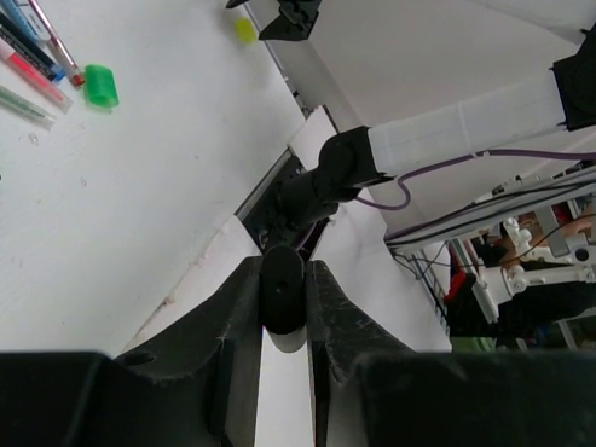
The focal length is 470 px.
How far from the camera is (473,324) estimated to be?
1.349m

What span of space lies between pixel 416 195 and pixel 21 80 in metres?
0.698

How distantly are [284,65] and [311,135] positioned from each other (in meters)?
0.161

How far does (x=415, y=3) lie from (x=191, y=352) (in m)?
0.796

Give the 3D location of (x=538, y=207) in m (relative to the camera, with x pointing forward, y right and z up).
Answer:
(0.788, 0.405, 0.028)

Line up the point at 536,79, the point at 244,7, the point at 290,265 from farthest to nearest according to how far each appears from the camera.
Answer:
the point at 244,7 > the point at 536,79 > the point at 290,265

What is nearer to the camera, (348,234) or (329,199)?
(329,199)

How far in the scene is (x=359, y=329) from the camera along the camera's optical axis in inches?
3.49

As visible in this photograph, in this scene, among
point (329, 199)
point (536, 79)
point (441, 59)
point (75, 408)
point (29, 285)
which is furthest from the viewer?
point (441, 59)

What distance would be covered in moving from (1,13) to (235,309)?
1.182ft

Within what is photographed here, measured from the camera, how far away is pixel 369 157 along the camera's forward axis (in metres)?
0.524

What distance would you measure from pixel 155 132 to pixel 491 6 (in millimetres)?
363

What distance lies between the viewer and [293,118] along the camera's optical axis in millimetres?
742

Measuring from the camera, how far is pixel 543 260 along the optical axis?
1.439 metres

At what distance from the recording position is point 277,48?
0.817 m

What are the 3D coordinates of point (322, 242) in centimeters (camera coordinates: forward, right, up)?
(68.5, 3.5, -2.7)

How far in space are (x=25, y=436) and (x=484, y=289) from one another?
1.529 metres

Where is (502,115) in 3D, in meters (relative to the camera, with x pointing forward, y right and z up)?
(0.461, 0.202, 0.107)

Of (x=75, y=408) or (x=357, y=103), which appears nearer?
(x=75, y=408)

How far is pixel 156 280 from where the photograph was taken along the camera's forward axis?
1.327 ft

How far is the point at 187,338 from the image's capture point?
0.085 m

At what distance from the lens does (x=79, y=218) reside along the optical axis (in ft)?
1.174

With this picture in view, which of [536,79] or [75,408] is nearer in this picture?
[75,408]
